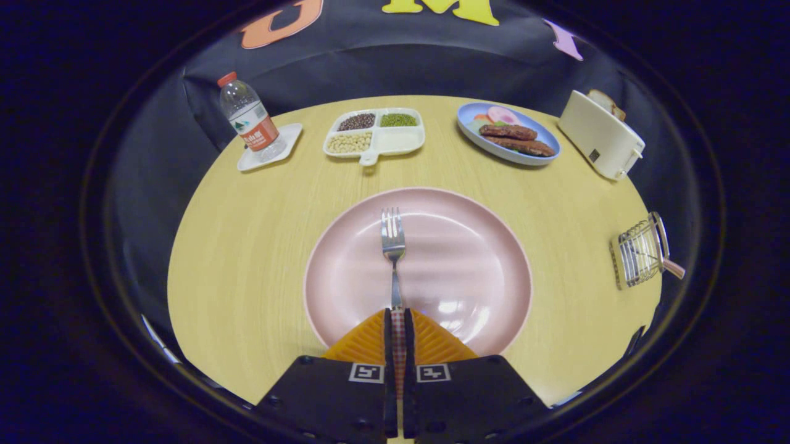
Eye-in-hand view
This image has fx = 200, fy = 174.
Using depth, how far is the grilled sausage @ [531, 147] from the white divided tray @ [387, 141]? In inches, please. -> Somewhere around 9.2 inches.
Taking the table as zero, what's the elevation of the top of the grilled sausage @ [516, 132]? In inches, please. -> Its top is 1.8 inches up.
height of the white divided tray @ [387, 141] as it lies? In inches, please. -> It's 0.8 inches tall.
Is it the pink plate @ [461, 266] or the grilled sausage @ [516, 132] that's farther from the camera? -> I think the grilled sausage.
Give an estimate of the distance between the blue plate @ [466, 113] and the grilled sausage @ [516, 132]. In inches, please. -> I'd say 4.9 inches.
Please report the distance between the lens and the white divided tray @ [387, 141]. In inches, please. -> 11.0 inches.
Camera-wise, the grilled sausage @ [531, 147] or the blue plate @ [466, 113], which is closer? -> The grilled sausage is closest.
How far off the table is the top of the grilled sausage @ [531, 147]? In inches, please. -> Its top is 1.6 inches up.
